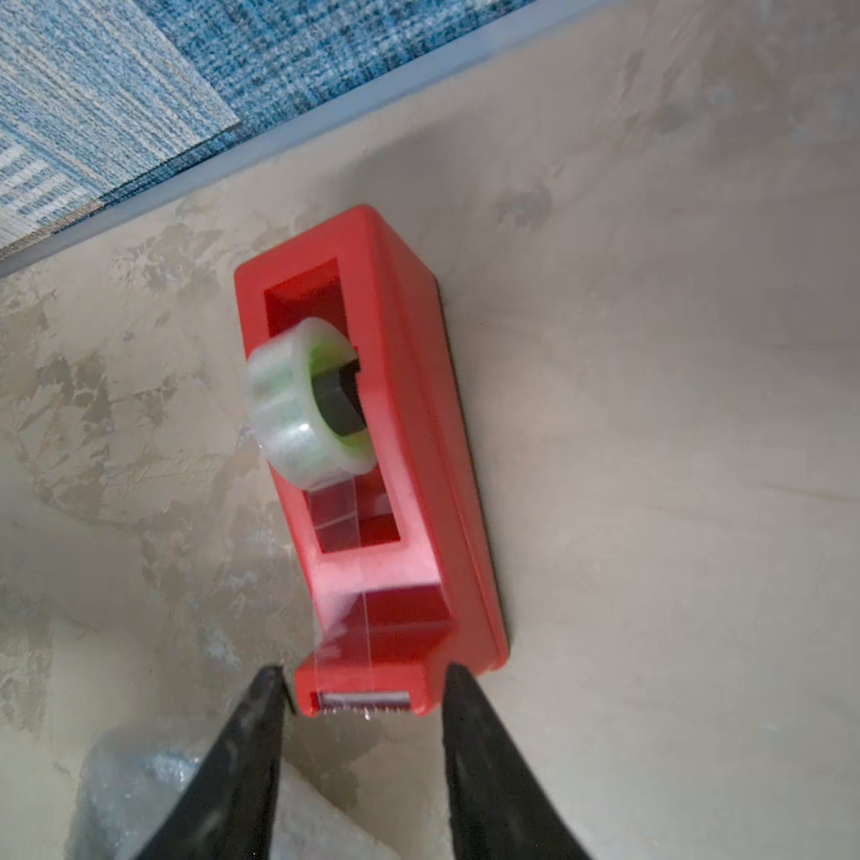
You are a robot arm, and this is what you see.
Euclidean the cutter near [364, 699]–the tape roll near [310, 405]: 3.2 in.
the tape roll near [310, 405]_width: 1.2 in.
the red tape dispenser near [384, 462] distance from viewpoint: 5.9 in.
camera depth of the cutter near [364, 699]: 5.5 in.
